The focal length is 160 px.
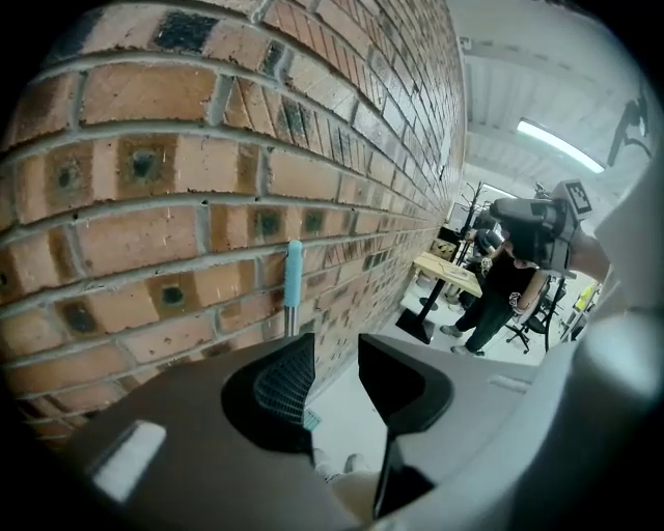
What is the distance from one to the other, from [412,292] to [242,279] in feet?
8.13

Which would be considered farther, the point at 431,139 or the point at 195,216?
the point at 431,139

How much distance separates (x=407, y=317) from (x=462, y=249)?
212.7cm

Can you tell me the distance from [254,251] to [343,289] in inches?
10.92

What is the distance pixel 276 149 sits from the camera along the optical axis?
0.14 m

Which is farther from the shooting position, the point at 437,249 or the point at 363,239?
the point at 437,249

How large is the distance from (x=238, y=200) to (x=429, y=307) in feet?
5.75

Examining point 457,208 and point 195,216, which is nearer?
point 195,216

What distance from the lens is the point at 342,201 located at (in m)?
0.25

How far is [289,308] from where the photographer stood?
22.9 cm

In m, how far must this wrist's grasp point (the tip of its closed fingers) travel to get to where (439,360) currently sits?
0.07

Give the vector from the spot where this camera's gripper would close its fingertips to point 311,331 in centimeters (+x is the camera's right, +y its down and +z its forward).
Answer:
(-6.3, 12.2, 25.8)

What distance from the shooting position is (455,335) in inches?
57.32

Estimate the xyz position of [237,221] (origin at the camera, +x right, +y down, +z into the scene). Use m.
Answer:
(-0.099, -0.040, 0.142)

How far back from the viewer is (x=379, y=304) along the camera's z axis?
33.76 inches

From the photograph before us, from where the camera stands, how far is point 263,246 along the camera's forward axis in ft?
0.58

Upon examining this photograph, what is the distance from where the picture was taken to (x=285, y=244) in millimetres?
203

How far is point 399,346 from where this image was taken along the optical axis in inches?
2.77

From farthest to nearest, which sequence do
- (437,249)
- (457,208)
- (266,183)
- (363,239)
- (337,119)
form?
1. (457,208)
2. (437,249)
3. (363,239)
4. (337,119)
5. (266,183)

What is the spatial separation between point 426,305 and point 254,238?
1.72 m

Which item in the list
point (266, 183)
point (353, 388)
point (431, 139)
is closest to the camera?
point (266, 183)

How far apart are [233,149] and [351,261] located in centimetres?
30.6

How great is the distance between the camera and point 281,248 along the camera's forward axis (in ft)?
0.66

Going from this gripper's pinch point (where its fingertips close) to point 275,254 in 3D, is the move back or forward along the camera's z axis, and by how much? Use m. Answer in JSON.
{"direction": "forward", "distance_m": 0.087}

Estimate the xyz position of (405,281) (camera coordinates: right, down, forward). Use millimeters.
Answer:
(623, 181, 1297)

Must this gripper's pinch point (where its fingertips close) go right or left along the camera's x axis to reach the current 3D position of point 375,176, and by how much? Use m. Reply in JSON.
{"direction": "right", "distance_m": 0.076}

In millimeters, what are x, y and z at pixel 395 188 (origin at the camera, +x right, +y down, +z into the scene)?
(167, -197, 385)
